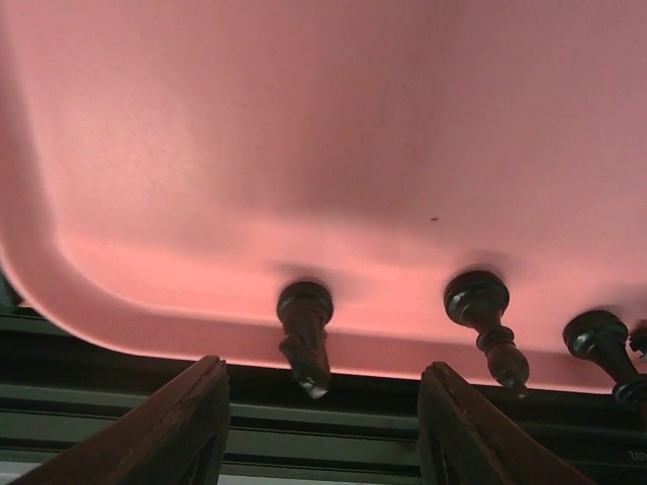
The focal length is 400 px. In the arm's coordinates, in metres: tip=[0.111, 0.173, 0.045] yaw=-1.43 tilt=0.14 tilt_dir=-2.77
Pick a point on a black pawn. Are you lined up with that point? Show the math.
Black pawn: pixel (477, 297)
Going straight down, the gripper lands at: (326, 309)
Offset right in the picture ≈ 0.045 m
Offset up in the picture ≈ 0.002 m
Picture right, in the arm's axes = (cos(yaw), sin(yaw)) = (cos(-1.43), sin(-1.43)) = (0.140, -0.990)
Picture up, in the arm's axes = (-sin(yaw), cos(yaw)) = (0.990, 0.140)
Move = offset right × picture right + offset up × picture up = 0.045 × (0.140, -0.990) + 0.002 × (0.990, 0.140) = (0.008, -0.044) m
New position = tip + move = (0.111, 0.173) + (0.008, -0.044) = (0.119, 0.129) m
Distance to move = √(0.008² + (-0.044)²) = 0.045 m
Lined up (within 0.02 m)? 0.045 ≥ 0.02, so no
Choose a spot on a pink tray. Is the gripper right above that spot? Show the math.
Pink tray: pixel (205, 152)
Going straight down, the gripper lands at: (326, 309)
Offset right in the picture ≈ -0.030 m
Offset up in the picture ≈ 0.046 m
Picture right, in the arm's axes = (cos(yaw), sin(yaw)) = (cos(-1.43), sin(-1.43)) = (0.140, -0.990)
Picture up, in the arm's axes = (-sin(yaw), cos(yaw)) = (0.990, 0.140)
Move = offset right × picture right + offset up × picture up = -0.030 × (0.140, -0.990) + 0.046 × (0.990, 0.140) = (0.041, 0.036) m
New position = tip + move = (0.111, 0.173) + (0.041, 0.036) = (0.152, 0.209) m
Distance to move = √(0.041² + 0.036²) = 0.055 m
Lined up (within 0.02 m)? 0.055 ≥ 0.02, so no
